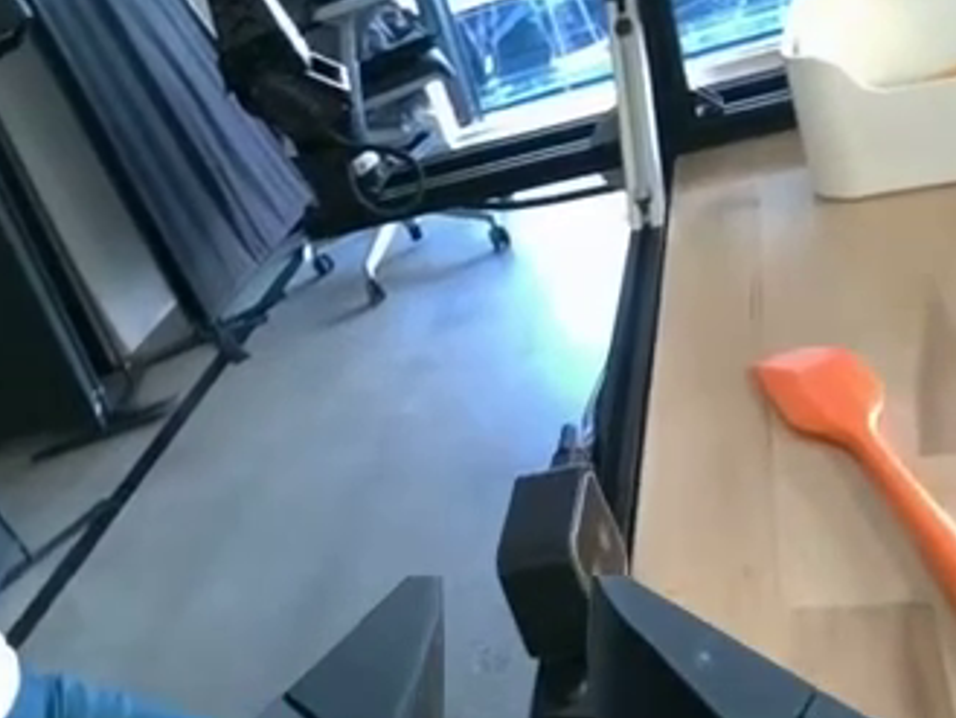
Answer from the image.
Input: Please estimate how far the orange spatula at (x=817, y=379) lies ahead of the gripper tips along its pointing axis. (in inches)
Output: 10.6 inches
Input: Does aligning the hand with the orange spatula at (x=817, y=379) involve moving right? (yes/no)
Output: yes
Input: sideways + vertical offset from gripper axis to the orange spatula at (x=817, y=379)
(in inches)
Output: right 5.6 inches, down 2.0 inches
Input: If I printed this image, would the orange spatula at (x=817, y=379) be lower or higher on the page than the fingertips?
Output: higher
